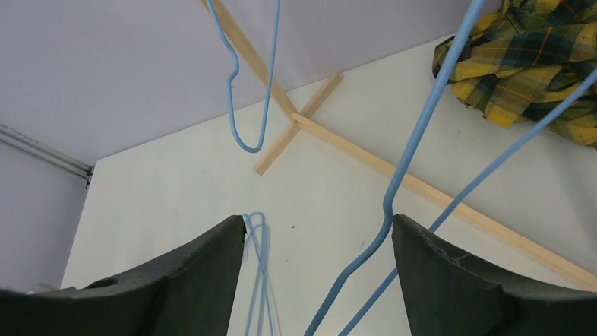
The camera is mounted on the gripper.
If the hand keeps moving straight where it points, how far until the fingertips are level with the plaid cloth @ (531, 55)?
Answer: 31.8 cm
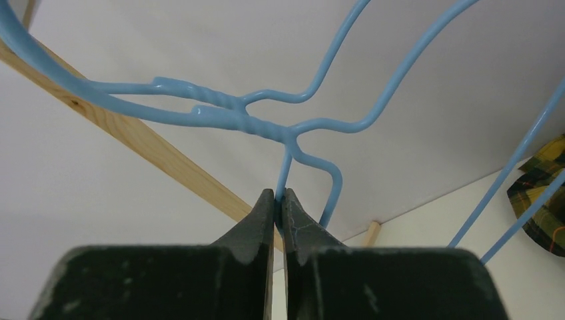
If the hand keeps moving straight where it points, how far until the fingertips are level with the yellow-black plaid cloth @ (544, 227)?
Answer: 8.2 cm
